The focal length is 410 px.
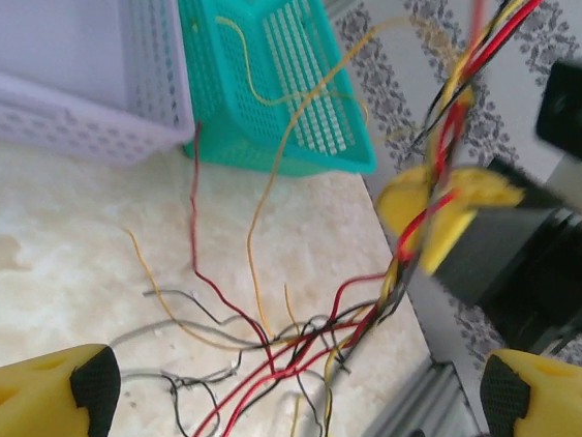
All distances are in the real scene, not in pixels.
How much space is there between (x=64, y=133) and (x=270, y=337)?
26.6cm

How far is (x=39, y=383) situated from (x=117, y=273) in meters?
0.265

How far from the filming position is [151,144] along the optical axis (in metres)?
0.320

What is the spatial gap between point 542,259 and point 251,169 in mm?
347

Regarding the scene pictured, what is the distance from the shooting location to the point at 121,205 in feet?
1.134

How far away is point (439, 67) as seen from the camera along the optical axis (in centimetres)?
72.0

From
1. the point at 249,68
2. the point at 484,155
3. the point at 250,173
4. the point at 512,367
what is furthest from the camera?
the point at 484,155

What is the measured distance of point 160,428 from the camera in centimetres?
30.2

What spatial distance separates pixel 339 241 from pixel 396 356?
192 millimetres

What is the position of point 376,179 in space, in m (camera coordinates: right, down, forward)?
(0.171, -0.077, 0.808)

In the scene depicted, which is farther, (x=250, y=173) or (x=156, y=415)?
(x=250, y=173)

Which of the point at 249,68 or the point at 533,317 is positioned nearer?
the point at 533,317

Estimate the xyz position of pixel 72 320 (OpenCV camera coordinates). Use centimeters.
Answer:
(-15.2, 7.1, 28.4)

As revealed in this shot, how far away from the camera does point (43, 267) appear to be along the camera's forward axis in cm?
28.2

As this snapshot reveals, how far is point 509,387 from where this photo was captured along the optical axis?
0.083m

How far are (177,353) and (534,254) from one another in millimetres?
272

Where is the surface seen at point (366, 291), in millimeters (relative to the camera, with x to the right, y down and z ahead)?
(112, 108, 605)

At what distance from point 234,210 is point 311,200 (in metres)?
0.161

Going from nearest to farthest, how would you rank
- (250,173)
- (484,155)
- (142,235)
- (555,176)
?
(555,176), (142,235), (250,173), (484,155)

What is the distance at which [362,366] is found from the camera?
528 mm

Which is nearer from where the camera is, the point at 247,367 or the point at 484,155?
the point at 247,367

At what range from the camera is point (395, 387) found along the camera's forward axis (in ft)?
1.873

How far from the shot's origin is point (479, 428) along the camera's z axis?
0.726m
